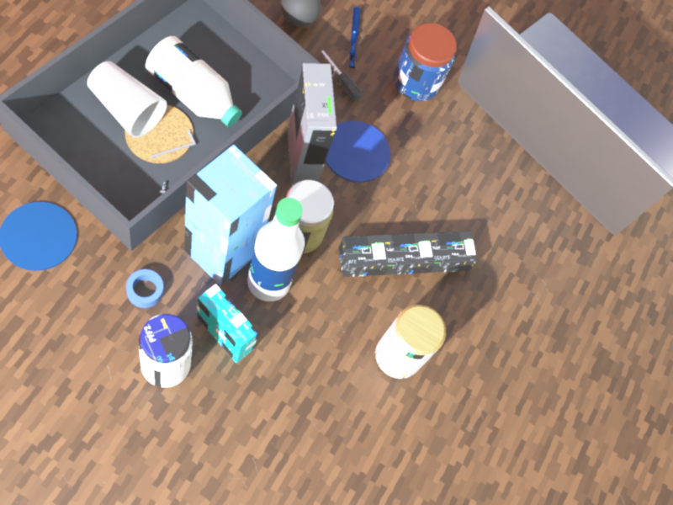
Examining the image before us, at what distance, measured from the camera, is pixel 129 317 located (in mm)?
1154

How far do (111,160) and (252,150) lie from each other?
0.204 metres

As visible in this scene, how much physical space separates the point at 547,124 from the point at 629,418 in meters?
0.435

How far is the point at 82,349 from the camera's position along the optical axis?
112.6 centimetres

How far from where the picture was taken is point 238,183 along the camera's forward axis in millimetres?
1028

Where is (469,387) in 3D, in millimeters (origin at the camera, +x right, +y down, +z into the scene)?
(184, 187, 1199)

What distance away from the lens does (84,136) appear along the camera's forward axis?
1.242m

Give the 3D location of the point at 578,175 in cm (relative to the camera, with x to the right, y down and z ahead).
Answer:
(36.1, -11.5, 129.4)

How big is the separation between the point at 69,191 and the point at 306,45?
439mm

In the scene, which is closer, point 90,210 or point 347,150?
point 90,210

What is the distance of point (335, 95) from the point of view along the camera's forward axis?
1.348m

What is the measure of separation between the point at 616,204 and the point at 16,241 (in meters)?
0.845

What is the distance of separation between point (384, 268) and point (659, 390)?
436mm

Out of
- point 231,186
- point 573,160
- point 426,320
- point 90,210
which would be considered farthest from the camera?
point 573,160

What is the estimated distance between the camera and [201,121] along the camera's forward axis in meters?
1.285

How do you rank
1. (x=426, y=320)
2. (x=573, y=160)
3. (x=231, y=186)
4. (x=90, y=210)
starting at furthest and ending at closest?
(x=573, y=160) > (x=90, y=210) > (x=426, y=320) > (x=231, y=186)

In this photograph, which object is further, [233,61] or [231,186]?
[233,61]

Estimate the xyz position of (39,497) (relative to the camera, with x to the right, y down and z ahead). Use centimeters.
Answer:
(-35.9, 29.6, 104.8)

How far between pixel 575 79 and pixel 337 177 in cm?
44.9

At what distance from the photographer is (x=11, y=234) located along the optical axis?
3.825ft

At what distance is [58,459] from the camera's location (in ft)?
3.507

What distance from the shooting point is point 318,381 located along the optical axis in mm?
1165
